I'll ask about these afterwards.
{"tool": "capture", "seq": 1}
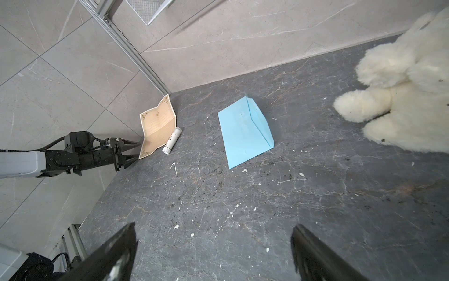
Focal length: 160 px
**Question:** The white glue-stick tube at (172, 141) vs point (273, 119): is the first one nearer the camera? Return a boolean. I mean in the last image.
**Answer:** False

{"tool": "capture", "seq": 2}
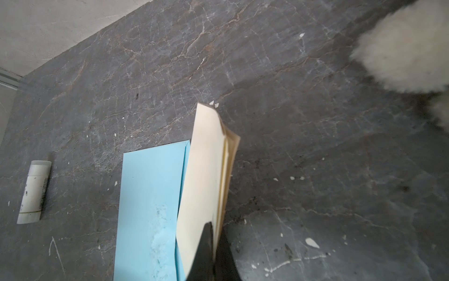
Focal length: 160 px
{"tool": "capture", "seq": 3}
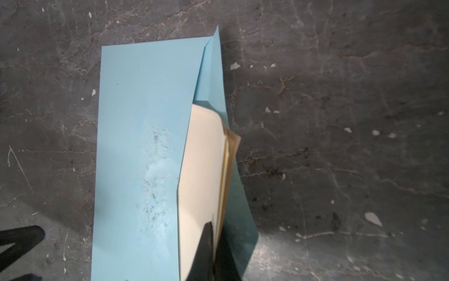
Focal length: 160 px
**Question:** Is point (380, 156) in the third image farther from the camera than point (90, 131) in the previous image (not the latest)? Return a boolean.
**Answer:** False

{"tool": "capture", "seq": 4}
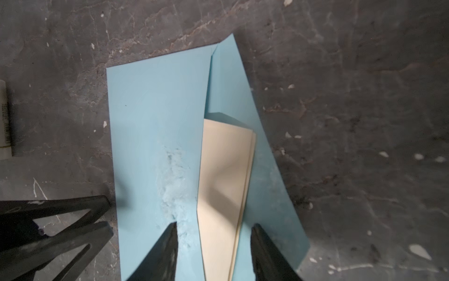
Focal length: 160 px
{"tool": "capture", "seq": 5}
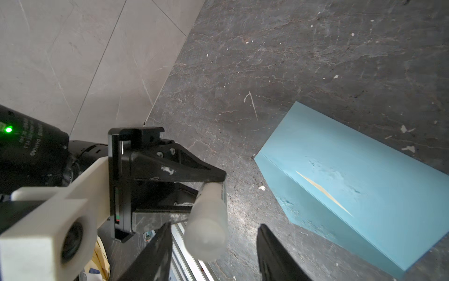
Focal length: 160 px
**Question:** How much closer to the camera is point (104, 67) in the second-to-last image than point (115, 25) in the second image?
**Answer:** 6.4 inches

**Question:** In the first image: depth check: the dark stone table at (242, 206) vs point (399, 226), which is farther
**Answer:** The dark stone table at (242, 206)

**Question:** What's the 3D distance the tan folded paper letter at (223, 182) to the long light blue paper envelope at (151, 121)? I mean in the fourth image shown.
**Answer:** ~3.0 inches

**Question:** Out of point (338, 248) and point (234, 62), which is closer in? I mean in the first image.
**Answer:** Point (338, 248)

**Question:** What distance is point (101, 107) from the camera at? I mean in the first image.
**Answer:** ~28.3 inches

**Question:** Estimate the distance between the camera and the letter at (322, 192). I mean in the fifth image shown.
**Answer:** ~9.5 inches

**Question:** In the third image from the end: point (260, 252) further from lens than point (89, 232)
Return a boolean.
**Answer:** False

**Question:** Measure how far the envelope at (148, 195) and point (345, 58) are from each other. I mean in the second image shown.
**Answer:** ~9.5 inches

